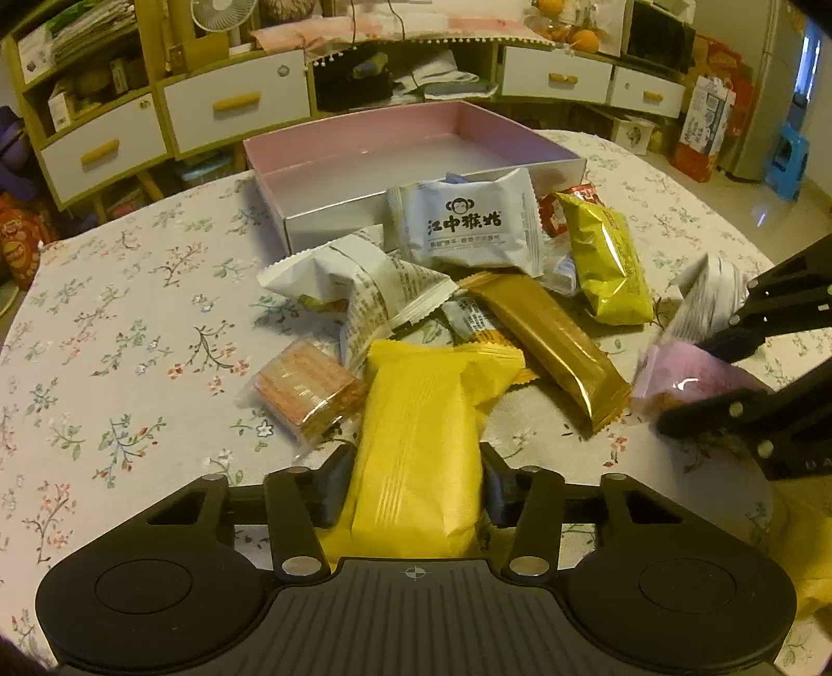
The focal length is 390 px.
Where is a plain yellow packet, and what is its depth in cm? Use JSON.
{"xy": [411, 503], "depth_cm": 11.0}
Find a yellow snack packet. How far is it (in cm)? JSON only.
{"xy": [611, 273], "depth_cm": 18.9}
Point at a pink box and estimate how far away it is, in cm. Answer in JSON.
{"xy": [325, 174], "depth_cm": 33.4}
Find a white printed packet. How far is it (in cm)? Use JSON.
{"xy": [481, 224], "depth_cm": 20.0}
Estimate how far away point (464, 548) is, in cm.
10.4
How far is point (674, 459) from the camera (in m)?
0.157
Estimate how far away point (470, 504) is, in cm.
11.1
